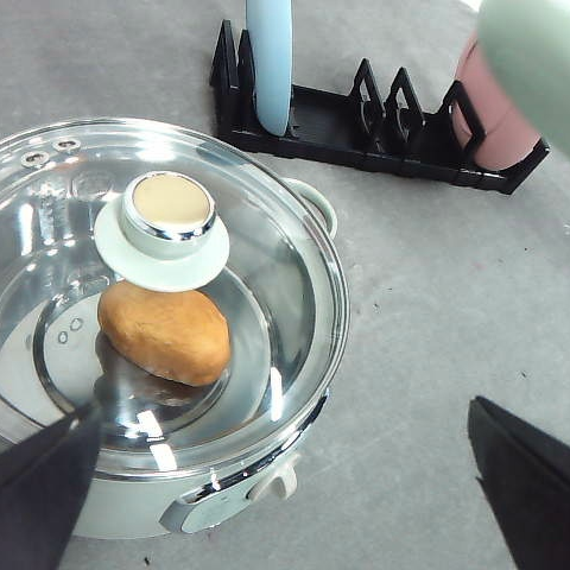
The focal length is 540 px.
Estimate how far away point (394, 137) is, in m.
0.68
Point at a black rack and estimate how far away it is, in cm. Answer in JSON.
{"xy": [355, 130], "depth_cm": 68.7}
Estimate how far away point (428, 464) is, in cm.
46.0
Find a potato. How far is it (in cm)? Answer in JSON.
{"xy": [171, 335], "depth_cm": 33.9}
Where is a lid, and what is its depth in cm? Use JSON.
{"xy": [7, 276], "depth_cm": 35.2}
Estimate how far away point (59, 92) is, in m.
0.58
